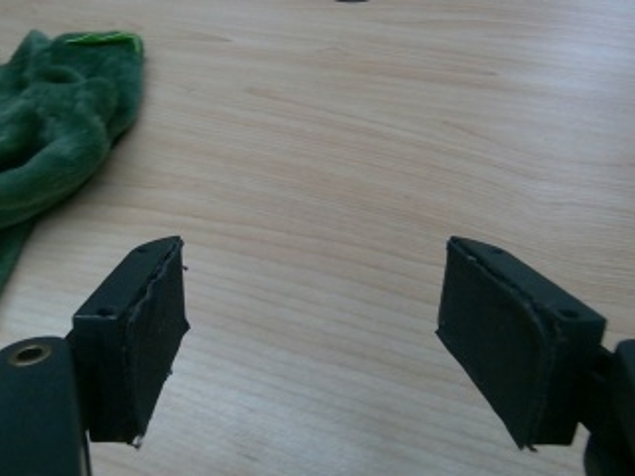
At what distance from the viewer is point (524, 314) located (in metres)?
0.075

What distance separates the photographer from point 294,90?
10.20 inches

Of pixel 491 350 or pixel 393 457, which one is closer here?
pixel 491 350

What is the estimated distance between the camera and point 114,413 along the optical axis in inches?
2.62

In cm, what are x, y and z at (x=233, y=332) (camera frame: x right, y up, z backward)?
(-3.2, -3.6, -16.0)

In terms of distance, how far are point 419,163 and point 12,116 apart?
18.8cm

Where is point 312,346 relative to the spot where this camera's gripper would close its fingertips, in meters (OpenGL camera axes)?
(0.000, -0.033, -0.046)

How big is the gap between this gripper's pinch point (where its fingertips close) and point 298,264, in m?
0.068

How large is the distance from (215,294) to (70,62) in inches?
7.00

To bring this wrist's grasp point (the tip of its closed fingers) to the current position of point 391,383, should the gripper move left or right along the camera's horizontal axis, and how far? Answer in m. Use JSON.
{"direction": "right", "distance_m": 0.027}

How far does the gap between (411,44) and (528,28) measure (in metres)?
0.084

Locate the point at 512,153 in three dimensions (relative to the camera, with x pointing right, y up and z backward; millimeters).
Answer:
(98, 43, -227)

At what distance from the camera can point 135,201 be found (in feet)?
0.656

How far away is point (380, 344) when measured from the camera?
16.0 centimetres

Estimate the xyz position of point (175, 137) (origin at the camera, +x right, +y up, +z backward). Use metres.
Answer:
(-0.078, 0.055, -0.230)

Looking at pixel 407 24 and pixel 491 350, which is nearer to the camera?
pixel 491 350

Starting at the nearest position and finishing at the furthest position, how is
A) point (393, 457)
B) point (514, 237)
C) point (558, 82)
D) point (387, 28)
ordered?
point (393, 457)
point (514, 237)
point (558, 82)
point (387, 28)

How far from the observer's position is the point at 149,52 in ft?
0.940

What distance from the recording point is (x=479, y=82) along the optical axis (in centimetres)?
26.7

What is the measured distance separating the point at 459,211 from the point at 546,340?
0.451ft

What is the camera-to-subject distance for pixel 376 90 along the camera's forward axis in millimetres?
260

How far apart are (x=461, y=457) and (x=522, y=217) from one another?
11.0 centimetres

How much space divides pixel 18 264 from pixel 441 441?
0.180m

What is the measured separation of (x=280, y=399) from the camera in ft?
0.478

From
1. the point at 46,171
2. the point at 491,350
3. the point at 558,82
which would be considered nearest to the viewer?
the point at 491,350

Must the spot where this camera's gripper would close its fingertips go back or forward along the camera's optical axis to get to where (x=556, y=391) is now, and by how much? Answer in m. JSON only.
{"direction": "back", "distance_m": 0.041}

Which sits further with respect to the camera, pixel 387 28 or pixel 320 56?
pixel 387 28
